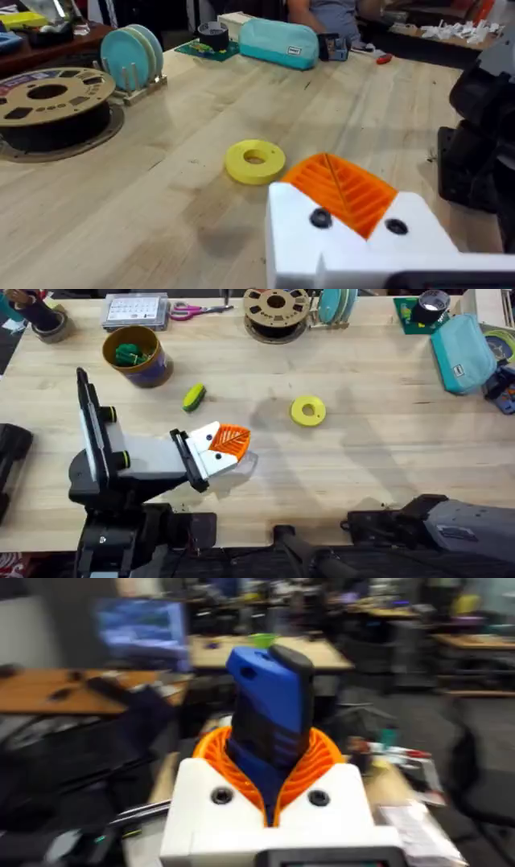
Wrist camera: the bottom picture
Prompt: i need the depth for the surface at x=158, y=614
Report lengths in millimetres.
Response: 1435mm

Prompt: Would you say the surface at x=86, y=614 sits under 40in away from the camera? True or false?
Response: false

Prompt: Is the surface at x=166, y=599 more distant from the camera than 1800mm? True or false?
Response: false

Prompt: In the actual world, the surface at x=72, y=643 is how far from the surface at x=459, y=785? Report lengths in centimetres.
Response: 328.1cm

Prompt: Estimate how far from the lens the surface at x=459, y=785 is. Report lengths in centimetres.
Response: 146.1cm

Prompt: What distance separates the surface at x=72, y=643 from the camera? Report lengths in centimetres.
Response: 282.6cm

